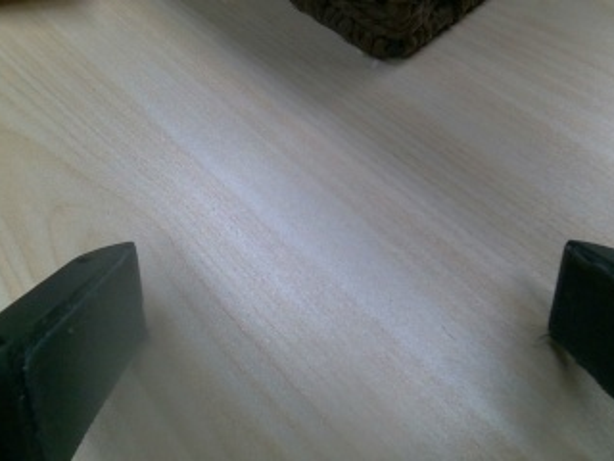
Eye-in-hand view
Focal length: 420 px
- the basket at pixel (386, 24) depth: 0.124m.
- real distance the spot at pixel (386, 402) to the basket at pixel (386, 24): 0.105m.
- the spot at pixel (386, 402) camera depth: 0.088m.
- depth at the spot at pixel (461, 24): 0.137m.
